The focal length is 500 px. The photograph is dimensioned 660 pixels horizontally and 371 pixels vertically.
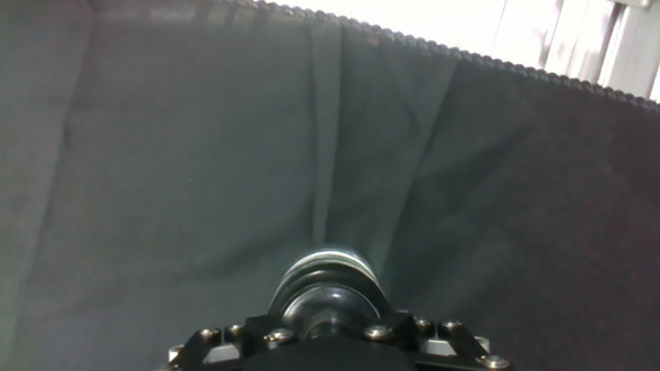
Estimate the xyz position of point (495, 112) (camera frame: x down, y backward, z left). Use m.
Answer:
(-0.051, -0.351, -0.116)

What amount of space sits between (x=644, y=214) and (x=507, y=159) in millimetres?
103

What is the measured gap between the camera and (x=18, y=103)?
0.351m

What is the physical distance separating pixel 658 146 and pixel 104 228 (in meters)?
0.388

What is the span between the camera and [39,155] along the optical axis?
0.352 meters

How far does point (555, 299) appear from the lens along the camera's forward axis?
350 millimetres

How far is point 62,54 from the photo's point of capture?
0.350 m

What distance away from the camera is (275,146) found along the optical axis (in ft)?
1.152

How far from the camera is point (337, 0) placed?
35.3cm

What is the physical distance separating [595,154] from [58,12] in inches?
15.03

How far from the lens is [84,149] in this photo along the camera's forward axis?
1.154 feet

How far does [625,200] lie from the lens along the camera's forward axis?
0.350 meters

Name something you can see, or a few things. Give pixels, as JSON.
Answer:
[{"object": "jar", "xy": [330, 285]}]

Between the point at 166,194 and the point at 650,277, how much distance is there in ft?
1.116

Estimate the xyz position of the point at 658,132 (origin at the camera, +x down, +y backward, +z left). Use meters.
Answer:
(-0.037, -0.350, -0.229)
